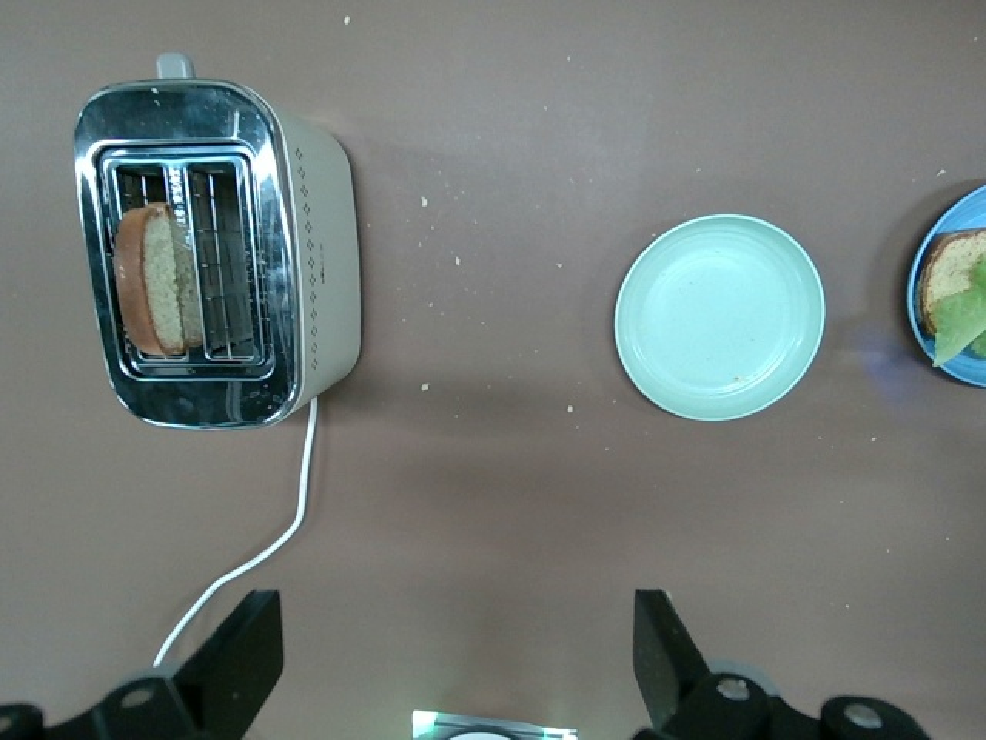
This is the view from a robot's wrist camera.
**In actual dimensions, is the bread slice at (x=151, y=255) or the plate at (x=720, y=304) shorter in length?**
The bread slice

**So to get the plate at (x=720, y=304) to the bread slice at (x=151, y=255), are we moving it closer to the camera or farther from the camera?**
Closer

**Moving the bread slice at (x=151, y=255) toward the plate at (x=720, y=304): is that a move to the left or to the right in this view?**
Right

